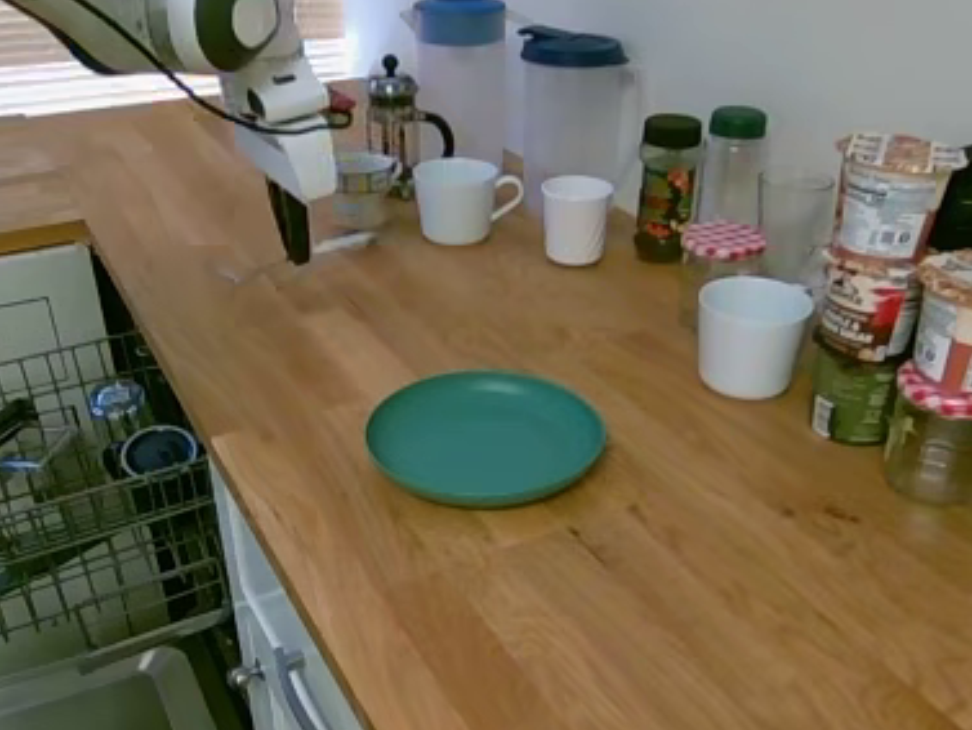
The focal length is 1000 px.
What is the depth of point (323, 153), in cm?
94.8
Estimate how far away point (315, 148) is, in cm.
94.3
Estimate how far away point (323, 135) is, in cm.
94.3
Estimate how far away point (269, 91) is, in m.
0.925
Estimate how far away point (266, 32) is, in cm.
87.8
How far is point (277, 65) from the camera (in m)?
0.939
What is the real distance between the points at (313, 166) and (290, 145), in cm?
2.9
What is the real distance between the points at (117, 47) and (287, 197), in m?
0.222
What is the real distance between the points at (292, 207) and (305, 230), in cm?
3.4
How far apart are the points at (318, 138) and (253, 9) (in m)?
0.126
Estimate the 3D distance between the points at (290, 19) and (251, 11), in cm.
9.0
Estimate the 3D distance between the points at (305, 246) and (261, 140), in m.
0.123
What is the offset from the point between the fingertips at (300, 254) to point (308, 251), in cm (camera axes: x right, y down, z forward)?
1.0, -0.1, -0.8
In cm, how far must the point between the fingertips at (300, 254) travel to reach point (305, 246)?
1.7
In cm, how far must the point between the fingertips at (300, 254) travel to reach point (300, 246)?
1.8
